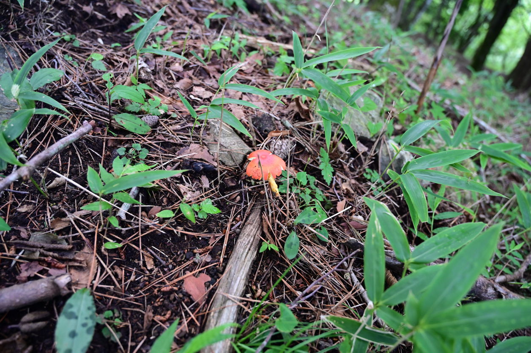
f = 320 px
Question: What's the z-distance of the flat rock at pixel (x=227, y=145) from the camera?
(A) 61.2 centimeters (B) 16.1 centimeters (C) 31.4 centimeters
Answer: A

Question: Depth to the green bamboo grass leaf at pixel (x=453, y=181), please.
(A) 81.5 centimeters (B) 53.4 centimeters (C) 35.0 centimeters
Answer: B

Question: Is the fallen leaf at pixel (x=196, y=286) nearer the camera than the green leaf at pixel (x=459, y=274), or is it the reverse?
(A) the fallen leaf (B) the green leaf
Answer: B

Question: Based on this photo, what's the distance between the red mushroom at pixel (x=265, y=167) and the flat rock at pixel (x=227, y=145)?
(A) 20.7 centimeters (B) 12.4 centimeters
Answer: B

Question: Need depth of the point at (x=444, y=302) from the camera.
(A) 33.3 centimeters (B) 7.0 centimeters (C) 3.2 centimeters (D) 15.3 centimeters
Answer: A

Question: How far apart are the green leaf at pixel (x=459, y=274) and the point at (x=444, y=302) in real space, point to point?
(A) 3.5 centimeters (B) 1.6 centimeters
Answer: A

